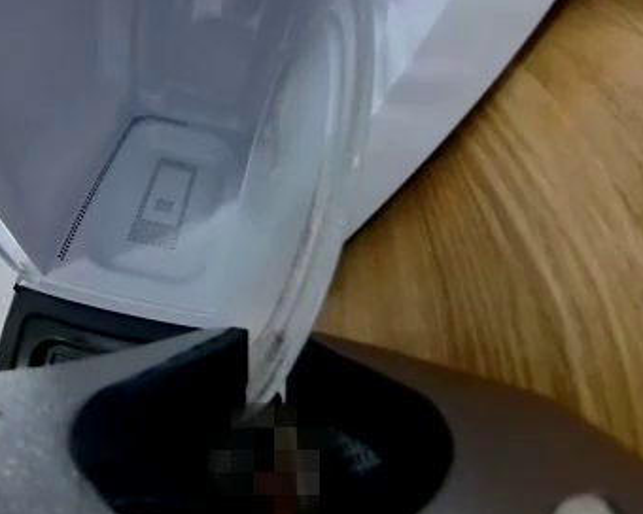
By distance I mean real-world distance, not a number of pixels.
The vector from the spot at pixel column 171, row 222 to the spot at pixel column 364, row 322 has a length of 257 mm.
The vector from the spot at pixel column 462, row 354 to the spot at pixel column 57, row 299 has a length of 307 mm.
The vector from the spot at pixel column 254, row 121 to the spot at pixel column 471, row 193 has a length of 339 mm.
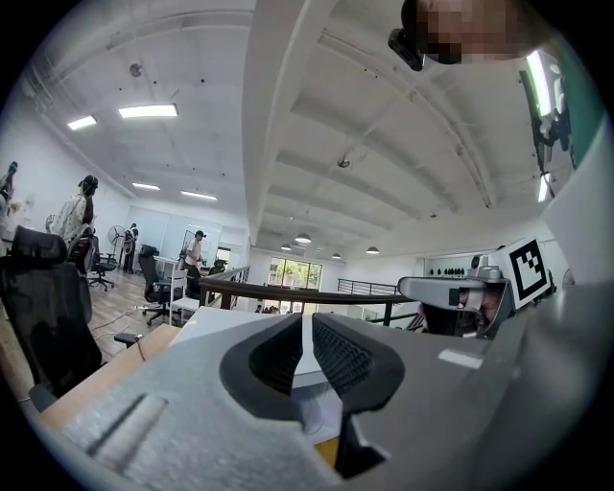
The vector from the spot at pixel column 266, row 123 to the spot at pixel column 341, row 163 has a length of 1496 mm.
The vector from the spot at pixel column 351, row 252 to the spot at pixel column 365, row 123 has a length of 4444 mm.
The vector from the spot at pixel column 388, row 190 to the spot at pixel column 198, row 147 has a length of 4776 mm.
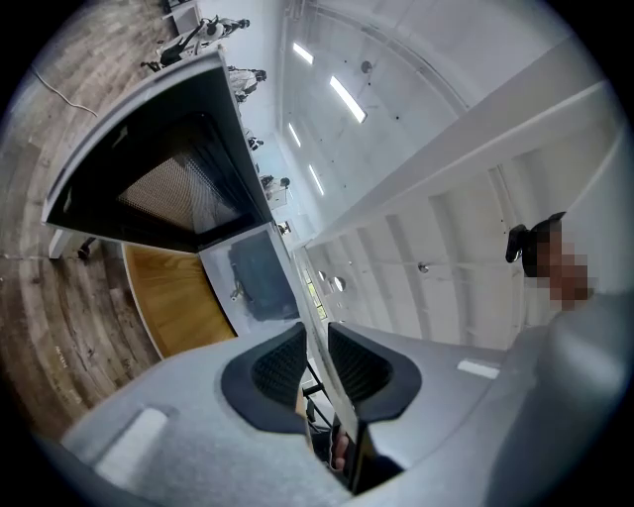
The vector from the spot at pixel column 264, row 272 to the spot at pixel column 251, row 218 has a length of 156 mm.
The vector from the spot at pixel column 213, row 253 to the spot at pixel column 211, row 206 has a length of 198 mm.
The vector from the spot at pixel column 190, row 166 to the spot at pixel column 439, row 210 has a length of 3022 mm.
